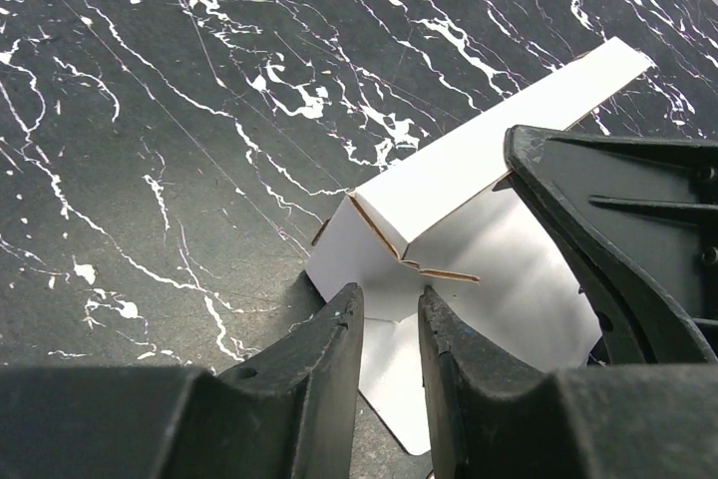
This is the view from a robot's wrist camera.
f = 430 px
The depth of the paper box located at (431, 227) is 0.13 metres.
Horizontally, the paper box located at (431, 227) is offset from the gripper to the right.
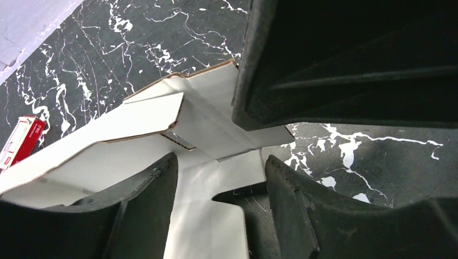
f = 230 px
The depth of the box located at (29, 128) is 0.29 metres.
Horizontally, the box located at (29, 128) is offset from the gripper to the left.
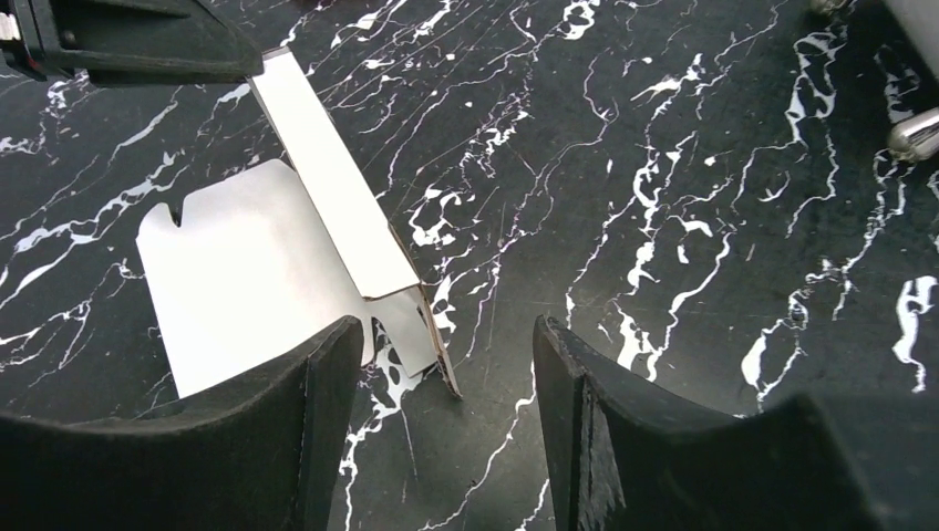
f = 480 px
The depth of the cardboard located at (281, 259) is 0.28 metres.
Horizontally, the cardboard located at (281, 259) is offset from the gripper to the left.
